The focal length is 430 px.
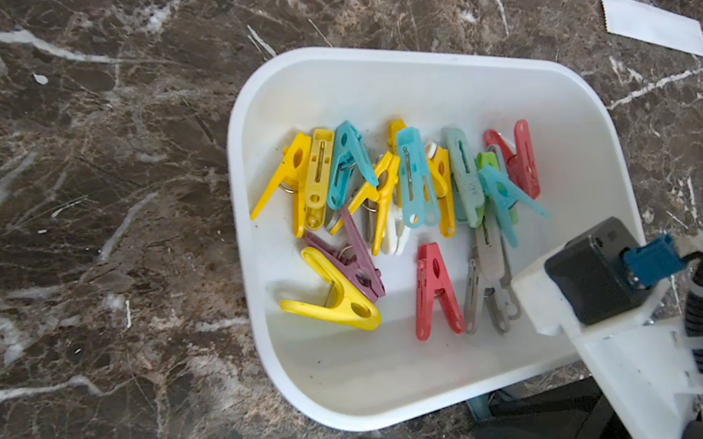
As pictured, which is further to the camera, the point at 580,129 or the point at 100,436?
the point at 580,129

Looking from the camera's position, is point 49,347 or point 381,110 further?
point 381,110

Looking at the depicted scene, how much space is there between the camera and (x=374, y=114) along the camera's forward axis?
10.55 inches

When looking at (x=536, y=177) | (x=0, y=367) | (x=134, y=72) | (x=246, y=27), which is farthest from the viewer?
(x=536, y=177)

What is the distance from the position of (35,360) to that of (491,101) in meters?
0.286

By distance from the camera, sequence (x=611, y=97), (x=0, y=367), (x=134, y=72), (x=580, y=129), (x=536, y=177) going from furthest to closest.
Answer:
1. (x=611, y=97)
2. (x=536, y=177)
3. (x=580, y=129)
4. (x=134, y=72)
5. (x=0, y=367)

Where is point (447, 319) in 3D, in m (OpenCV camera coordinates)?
(0.062, 0.061, 0.272)

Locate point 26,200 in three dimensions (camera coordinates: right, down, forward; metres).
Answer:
(-0.153, -0.008, 0.201)

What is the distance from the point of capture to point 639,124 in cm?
39.6

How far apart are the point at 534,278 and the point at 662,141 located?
1.038 feet

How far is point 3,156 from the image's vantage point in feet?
0.661

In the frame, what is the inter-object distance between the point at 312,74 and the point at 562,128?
0.183m

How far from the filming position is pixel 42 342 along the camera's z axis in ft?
0.626

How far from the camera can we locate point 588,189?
29.0 centimetres

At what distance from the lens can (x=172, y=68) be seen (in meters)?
0.242

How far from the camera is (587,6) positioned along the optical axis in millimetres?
404

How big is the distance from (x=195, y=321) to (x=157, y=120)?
0.103 meters

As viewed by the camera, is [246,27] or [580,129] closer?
[246,27]

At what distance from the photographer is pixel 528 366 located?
209 millimetres

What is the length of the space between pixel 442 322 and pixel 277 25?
0.205 metres

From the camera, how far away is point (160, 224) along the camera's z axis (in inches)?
8.72

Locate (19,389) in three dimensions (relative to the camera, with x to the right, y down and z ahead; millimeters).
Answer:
(-146, 70, 184)

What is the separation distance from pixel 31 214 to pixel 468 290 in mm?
244
